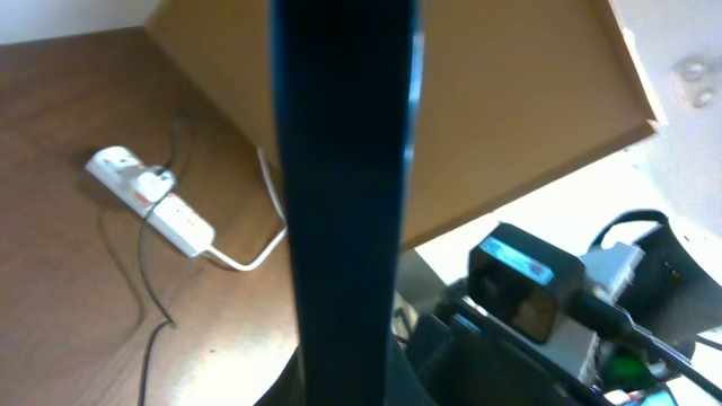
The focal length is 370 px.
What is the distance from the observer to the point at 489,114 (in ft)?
2.719

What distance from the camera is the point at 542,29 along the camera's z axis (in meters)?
0.725

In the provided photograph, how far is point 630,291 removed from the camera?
0.202 meters

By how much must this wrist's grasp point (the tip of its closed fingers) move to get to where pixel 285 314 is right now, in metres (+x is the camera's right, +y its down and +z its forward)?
(-0.144, 0.176, 0.602)

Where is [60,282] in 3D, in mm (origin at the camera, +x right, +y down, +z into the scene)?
(-351, 91, 421)

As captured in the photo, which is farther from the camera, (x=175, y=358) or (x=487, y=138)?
(x=487, y=138)

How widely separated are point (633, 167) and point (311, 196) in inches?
120.63

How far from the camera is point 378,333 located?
59mm

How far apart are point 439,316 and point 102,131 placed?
2.027ft

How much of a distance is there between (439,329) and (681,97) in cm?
295.1

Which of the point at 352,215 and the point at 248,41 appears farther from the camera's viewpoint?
the point at 248,41

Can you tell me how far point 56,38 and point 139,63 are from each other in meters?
0.146

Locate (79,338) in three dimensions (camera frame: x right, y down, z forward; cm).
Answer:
(-31.7, 15.2, 40.7)

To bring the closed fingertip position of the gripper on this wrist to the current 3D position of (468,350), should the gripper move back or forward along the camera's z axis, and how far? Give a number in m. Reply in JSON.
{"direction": "forward", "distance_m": 0.093}

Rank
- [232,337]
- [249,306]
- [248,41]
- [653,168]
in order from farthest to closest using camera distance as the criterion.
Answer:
1. [653,168]
2. [248,41]
3. [249,306]
4. [232,337]

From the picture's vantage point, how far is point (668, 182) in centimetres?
246.9

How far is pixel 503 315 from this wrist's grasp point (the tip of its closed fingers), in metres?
0.122

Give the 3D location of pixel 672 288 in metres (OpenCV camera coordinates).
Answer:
(0.164, 0.044, 0.190)

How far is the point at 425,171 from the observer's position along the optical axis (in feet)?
3.005

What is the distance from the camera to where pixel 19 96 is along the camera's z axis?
0.501 meters

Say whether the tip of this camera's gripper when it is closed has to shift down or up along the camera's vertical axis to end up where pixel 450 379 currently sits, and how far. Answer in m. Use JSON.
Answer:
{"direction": "down", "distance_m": 0.059}

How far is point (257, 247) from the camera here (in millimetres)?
735

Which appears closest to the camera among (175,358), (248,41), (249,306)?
(175,358)

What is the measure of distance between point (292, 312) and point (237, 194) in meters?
0.271

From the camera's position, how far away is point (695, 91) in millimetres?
2245

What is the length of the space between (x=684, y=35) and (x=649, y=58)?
18.7cm
